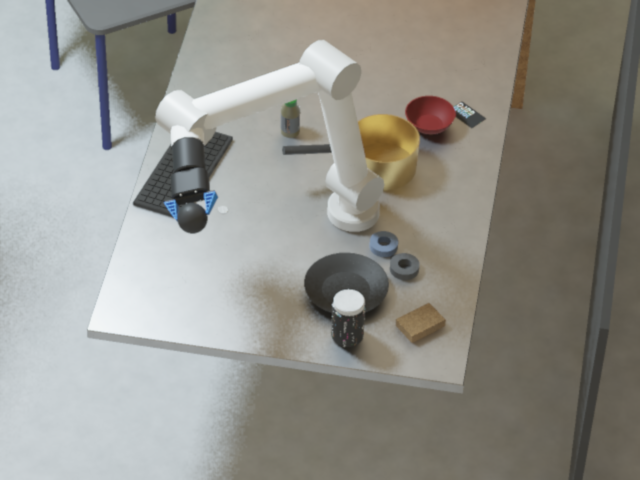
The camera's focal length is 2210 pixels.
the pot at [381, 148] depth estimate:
5.39 meters
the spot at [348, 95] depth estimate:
4.86 meters
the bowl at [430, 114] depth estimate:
5.47 meters
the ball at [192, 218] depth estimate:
4.71 meters
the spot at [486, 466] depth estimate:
5.54 meters
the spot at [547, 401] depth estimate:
5.69 meters
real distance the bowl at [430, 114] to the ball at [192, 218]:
0.98 meters
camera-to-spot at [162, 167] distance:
5.30 meters
